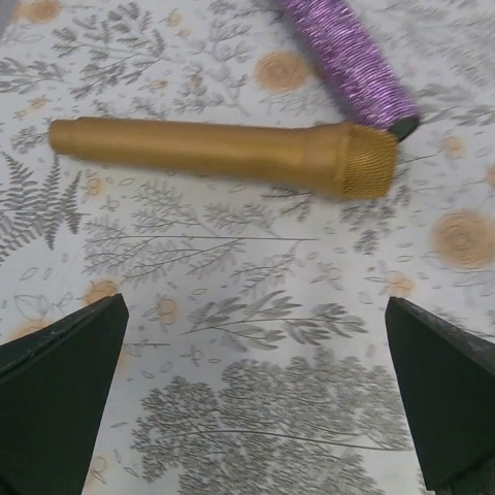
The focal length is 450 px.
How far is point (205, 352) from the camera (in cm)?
26.8
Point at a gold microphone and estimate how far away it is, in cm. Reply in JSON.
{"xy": [335, 159], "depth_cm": 25.7}
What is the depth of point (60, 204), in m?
0.32
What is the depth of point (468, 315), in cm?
26.2
